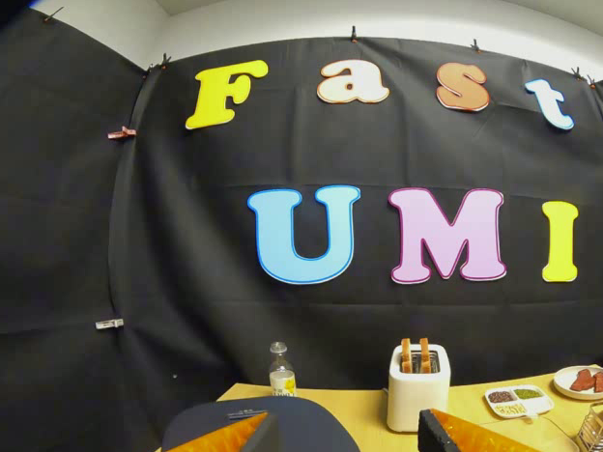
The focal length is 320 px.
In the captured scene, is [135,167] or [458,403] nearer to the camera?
[458,403]

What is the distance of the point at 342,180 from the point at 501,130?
1.878 feet

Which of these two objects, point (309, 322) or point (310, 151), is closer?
point (309, 322)

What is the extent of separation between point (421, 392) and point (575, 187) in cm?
93.2

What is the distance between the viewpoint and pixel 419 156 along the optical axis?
2.839 ft

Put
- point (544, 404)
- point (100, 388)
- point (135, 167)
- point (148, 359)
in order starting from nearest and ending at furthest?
point (544, 404)
point (100, 388)
point (148, 359)
point (135, 167)

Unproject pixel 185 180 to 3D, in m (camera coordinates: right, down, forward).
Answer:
(-0.395, -0.186, 0.990)

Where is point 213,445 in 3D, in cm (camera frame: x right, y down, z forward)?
(-4.4, 10.4, 9.7)

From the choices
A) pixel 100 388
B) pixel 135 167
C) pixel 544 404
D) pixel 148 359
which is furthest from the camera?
pixel 135 167

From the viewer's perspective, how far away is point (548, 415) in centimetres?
38.6

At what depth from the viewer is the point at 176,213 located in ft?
3.08

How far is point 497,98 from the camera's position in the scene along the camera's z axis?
0.84 m

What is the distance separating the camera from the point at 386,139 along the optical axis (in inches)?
35.38

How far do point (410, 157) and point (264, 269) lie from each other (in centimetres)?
57.7

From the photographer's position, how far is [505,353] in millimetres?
708

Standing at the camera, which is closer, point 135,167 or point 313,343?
point 313,343

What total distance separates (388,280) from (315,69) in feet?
2.86

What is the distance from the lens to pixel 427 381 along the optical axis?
474mm

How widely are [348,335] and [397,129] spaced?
72.5 centimetres

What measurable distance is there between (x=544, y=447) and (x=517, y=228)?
70.7 centimetres

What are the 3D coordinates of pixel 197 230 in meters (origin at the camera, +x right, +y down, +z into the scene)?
(-0.326, 0.006, 0.932)

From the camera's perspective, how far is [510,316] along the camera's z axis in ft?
2.40

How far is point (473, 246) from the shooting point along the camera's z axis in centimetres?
79.4
